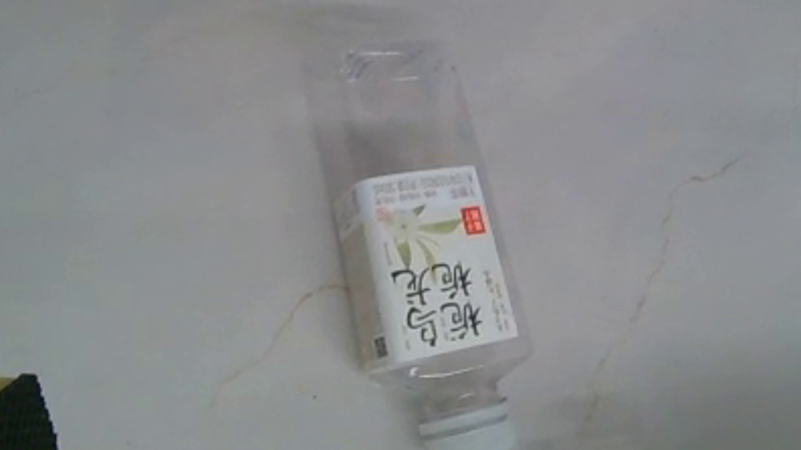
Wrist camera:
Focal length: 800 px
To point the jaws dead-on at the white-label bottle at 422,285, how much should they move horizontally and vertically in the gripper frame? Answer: Left 0.3 centimeters, down 13.9 centimeters.
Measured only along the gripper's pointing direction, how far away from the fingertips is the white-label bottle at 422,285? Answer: 20.6 centimeters.
